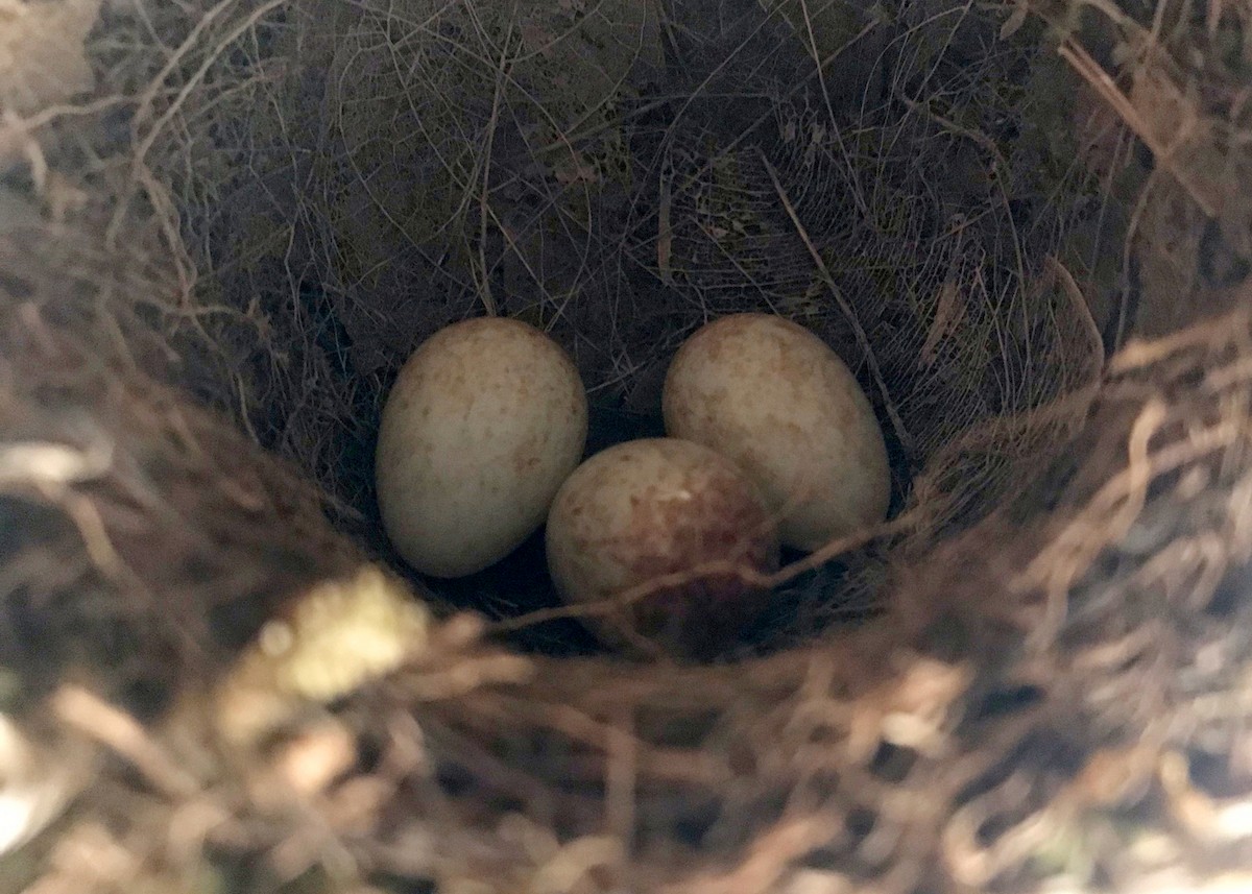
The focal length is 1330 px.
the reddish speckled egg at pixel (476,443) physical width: 0.6 in
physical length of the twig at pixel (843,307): 1.1 in
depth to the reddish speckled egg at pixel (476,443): 3.8 in
